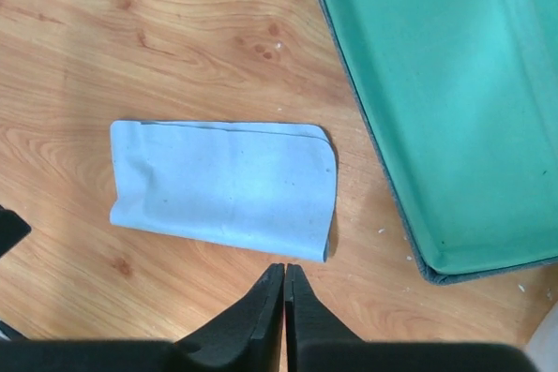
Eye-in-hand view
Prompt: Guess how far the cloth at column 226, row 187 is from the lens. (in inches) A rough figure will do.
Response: The cloth at column 226, row 187 sits about 9 inches away.

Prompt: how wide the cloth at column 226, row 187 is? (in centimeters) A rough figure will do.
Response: My estimate is 7 centimeters.

